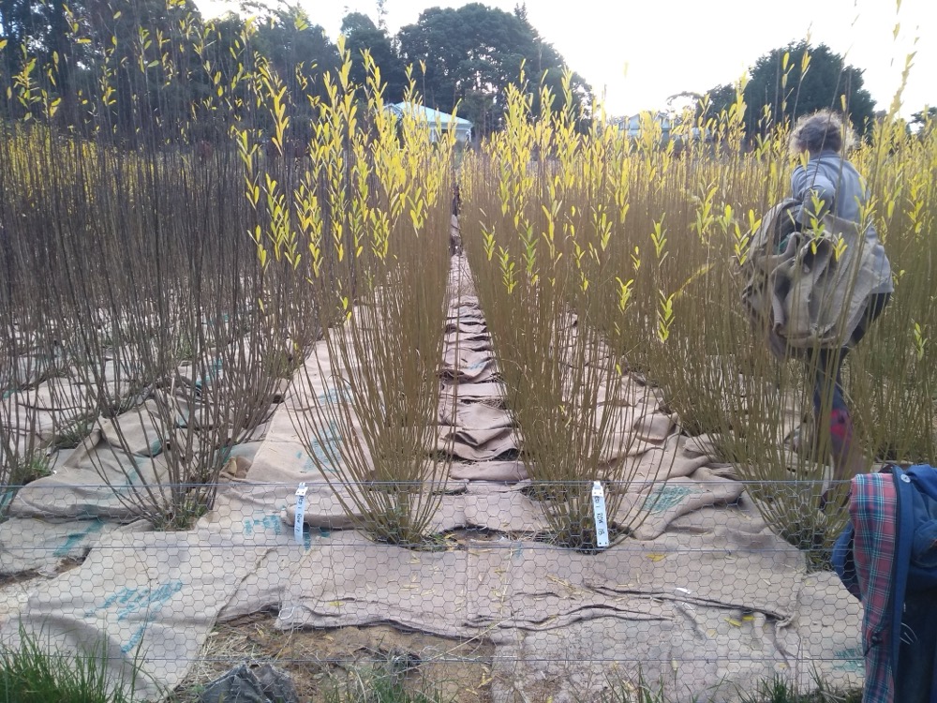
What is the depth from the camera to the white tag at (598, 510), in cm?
181.6
